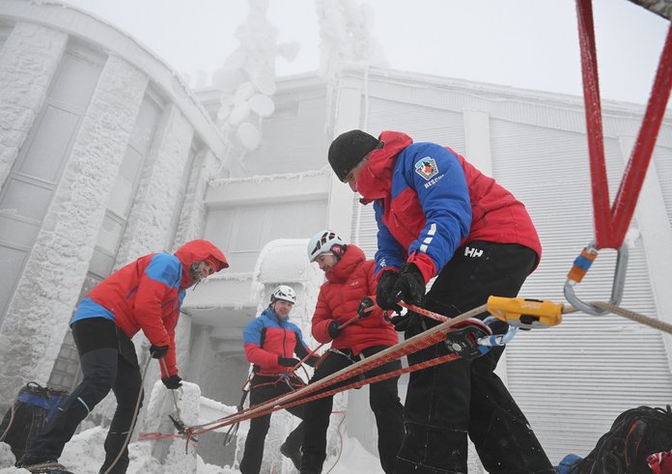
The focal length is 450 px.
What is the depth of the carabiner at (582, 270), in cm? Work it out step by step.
Edge pixels: (594, 242), (594, 316)
Physical size ≈ 17.9 cm
Size in the image = 316 - 242 = 74 px
Depth = focal length · physical size / size in the image = 450 · 17.9 / 74 = 108.9 cm
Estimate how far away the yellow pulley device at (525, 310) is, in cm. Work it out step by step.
Edge pixels: (487, 310), (562, 317)
Physical size ≈ 21.6 cm
Size in the image = √((562 - 487)² + (317 - 310)²) = 75 px
Depth = focal length · physical size / size in the image = 450 · 21.6 / 75 = 129.6 cm
